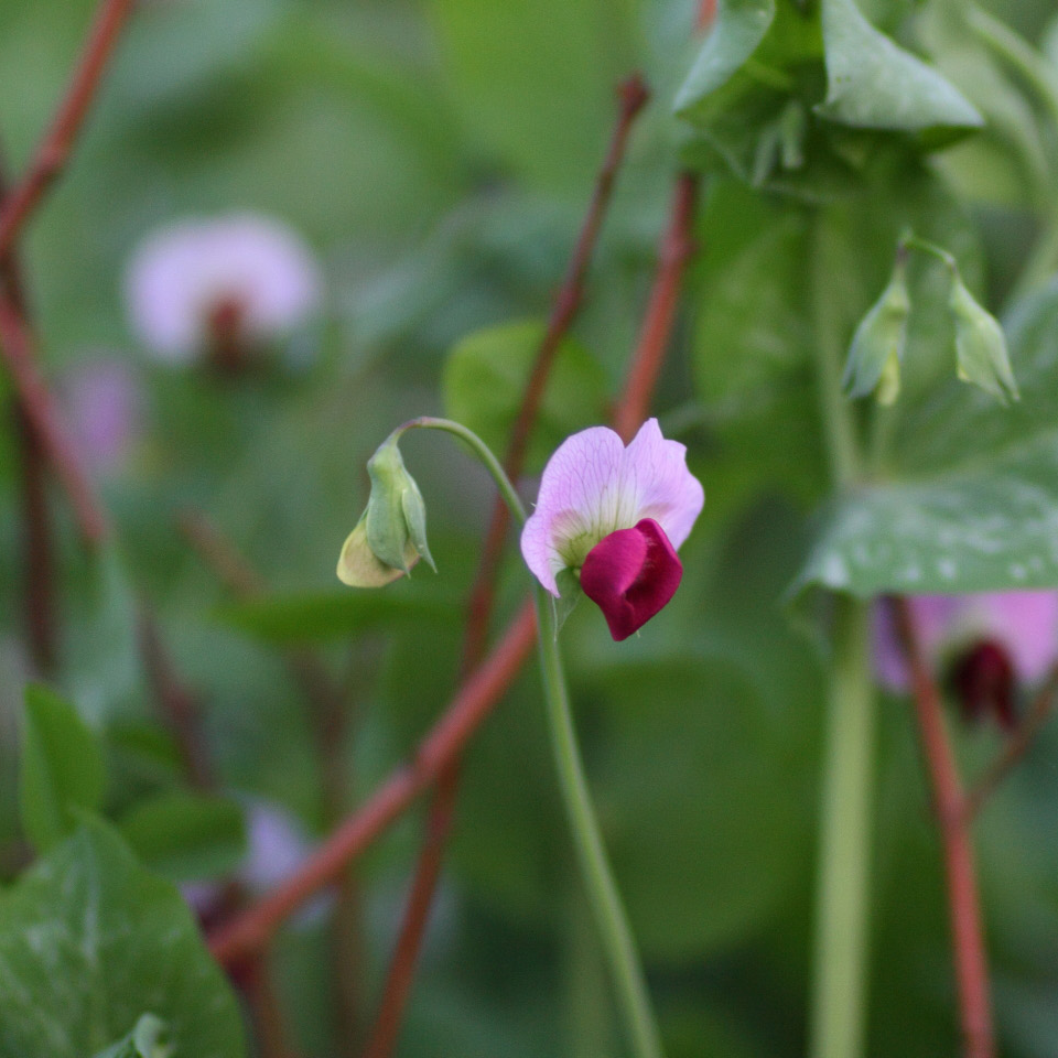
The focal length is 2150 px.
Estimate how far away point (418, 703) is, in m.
0.461
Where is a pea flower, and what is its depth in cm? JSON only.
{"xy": [614, 522], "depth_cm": 28.4}
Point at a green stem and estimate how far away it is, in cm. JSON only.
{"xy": [832, 360], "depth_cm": 35.0}
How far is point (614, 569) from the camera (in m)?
0.277
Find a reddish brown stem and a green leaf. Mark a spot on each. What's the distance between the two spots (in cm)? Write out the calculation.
Reddish brown stem: pixel (543, 365), depth ≈ 34.2 cm
Green leaf: pixel (1035, 451), depth ≈ 34.1 cm
Offset in the image plane ≈ 7.9 cm
Depth offset = 34.2 - 34.1 = 0.1 cm
Straight-line distance = sqrt(offset in the image plane^2 + depth offset^2) = sqrt(7.9^2 + 0.1^2) = 7.9 cm
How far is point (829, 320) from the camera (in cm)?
34.9
